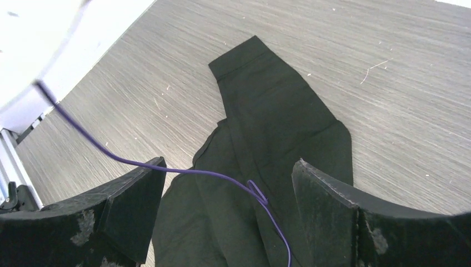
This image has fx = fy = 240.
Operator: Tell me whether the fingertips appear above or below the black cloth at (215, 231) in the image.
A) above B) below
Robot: A
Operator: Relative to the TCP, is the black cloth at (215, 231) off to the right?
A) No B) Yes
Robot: A
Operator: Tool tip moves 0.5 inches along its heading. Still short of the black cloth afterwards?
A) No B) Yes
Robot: B
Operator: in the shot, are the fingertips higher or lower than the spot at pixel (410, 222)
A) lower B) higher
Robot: B
